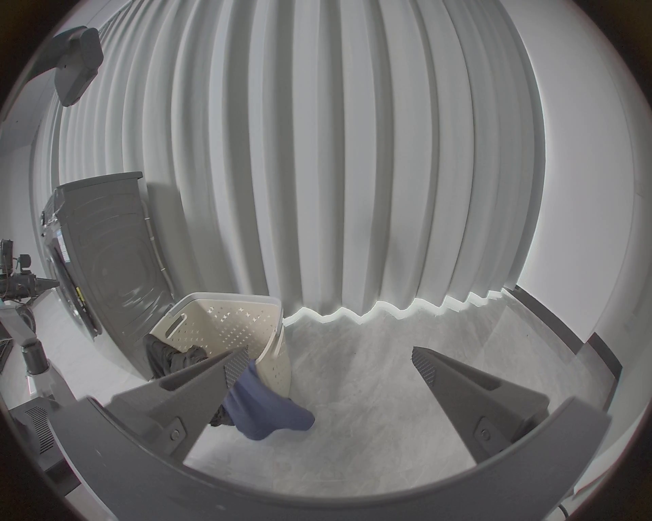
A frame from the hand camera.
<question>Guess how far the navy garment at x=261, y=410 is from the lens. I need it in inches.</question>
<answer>About 12.9 inches from the camera.</answer>
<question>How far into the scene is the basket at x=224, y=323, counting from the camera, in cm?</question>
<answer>Roughly 58.3 centimeters from the viewpoint.</answer>
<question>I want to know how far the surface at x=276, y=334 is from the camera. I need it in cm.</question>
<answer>Its depth is about 40.3 centimeters.</answer>
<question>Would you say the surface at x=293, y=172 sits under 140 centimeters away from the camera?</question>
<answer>Yes.</answer>
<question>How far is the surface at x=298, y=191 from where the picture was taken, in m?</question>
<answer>About 0.718 meters.</answer>
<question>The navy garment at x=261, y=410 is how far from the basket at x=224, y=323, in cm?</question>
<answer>I get 36.1 centimeters.</answer>
